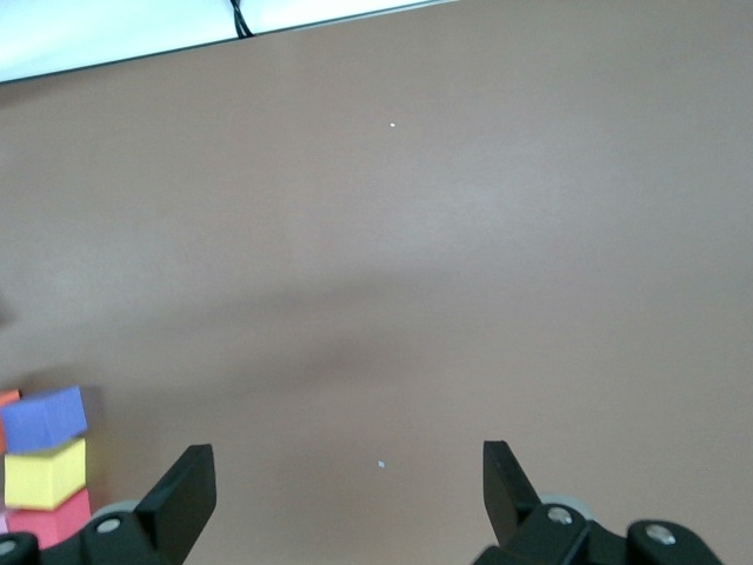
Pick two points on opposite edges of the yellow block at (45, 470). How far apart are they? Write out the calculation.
Actual size ≈ 7.1 cm
Opposite edges: (45, 450), (45, 509)
Size in pixels = 509 − 450 = 59 px
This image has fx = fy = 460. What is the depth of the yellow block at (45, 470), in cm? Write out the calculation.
Depth = focal length × actual size / size in pixels = 460 × 7.1 / 59 = 55.4 cm
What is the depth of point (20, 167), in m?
0.58
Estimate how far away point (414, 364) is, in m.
0.58
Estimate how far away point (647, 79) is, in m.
0.53
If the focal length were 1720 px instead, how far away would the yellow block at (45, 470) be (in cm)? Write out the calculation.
Depth = focal length × actual size / size in pixels = 1720 × 7.1 / 59 = 207.0 cm
